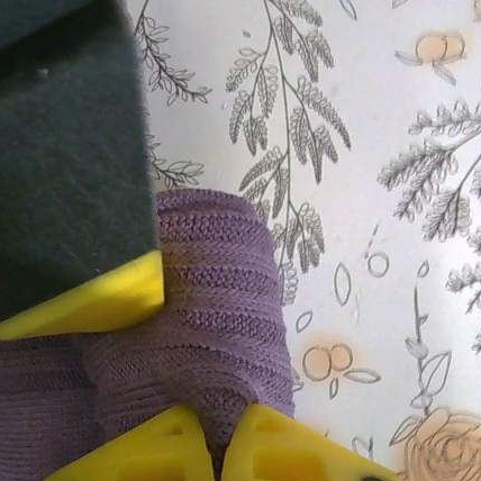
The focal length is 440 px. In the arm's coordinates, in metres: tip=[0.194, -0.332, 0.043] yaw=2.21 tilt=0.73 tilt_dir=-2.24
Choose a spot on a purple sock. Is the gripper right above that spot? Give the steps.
Purple sock: at (223, 292)
Going straight down, the gripper lands at: (241, 418)
Error right in the picture ≈ 0.002 m
Error up in the picture ≈ 0.030 m
Picture right, in the arm's axes = (cos(yaw), sin(yaw)) = (cos(2.21), sin(2.21)) = (-0.597, 0.803)
Picture up, in the arm's axes = (-sin(yaw), cos(yaw)) = (-0.803, -0.597)
Move = error right * picture right + error up * picture up = 0.002 * (-0.597, 0.803) + 0.030 * (-0.803, -0.597) = (-0.025, -0.016) m
Goal = tip + move = (0.194, -0.332) + (-0.025, -0.016) = (0.169, -0.348) m
Distance to move = sqrt((-0.025)^2 + (-0.016)^2) = 0.030 m
Lined up (within 0.02 m)? 0.030 >= 0.02, so no
